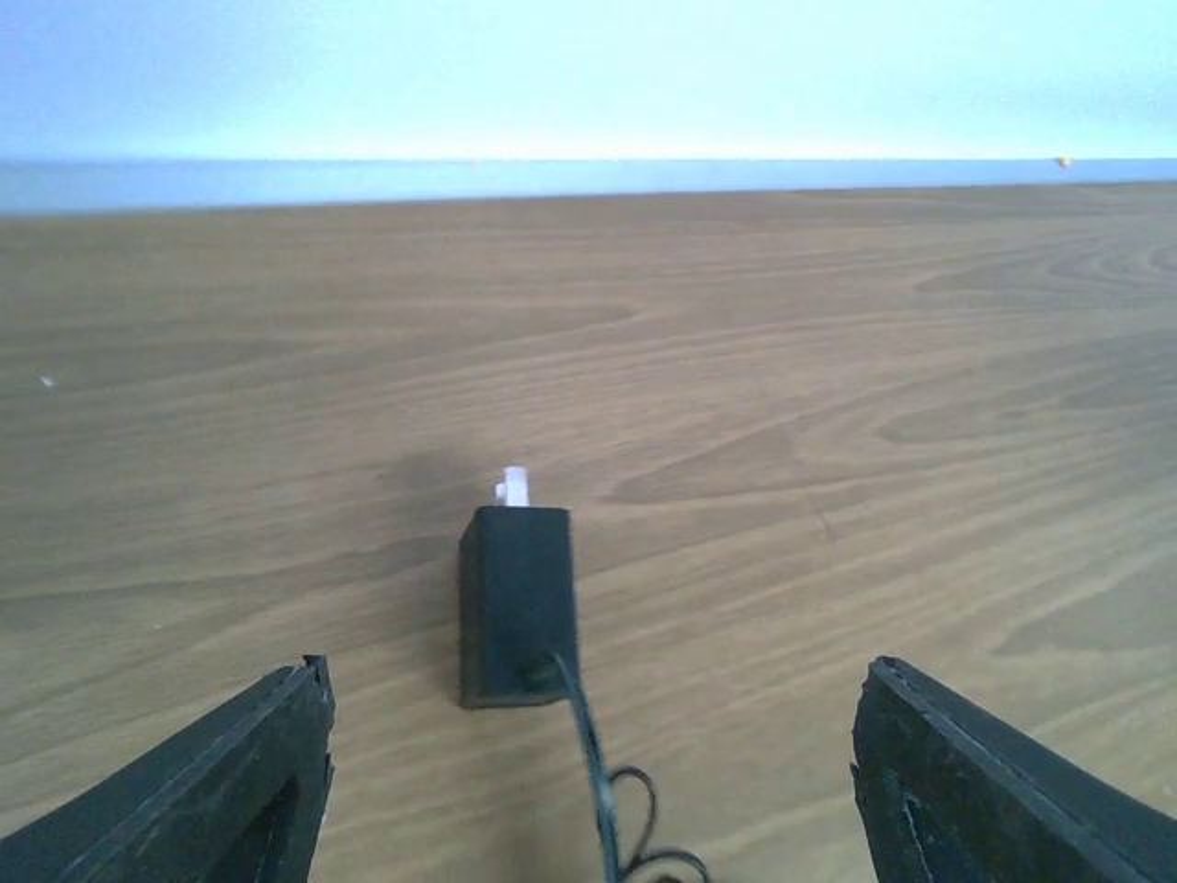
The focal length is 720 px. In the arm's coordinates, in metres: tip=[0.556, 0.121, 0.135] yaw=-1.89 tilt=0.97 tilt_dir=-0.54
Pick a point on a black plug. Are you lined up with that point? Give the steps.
Black plug: pixel (517, 596)
Going straight down, the gripper lands at: (463, 770)
Error right in the image ≈ 0.006 m
Error up in the image ≈ 0.039 m
Image right, in the arm's axes = (cos(yaw), sin(yaw)) = (cos(-1.89), sin(-1.89)) = (-0.314, -0.949)
Image up, in the arm's axes = (-sin(yaw), cos(yaw)) = (0.949, -0.314)
Move = error right × image right + error up × image up = 0.006 × (-0.314, -0.949) + 0.039 × (0.949, -0.314) = (0.035, -0.018) m
Goal = tip + move = (0.556, 0.121) + (0.035, -0.018) = (0.591, 0.103) m
Distance to move = √(0.035² + (-0.018)²) = 0.039 m
Lined up (within 0.02 m)? 0.039 ≥ 0.02, so no
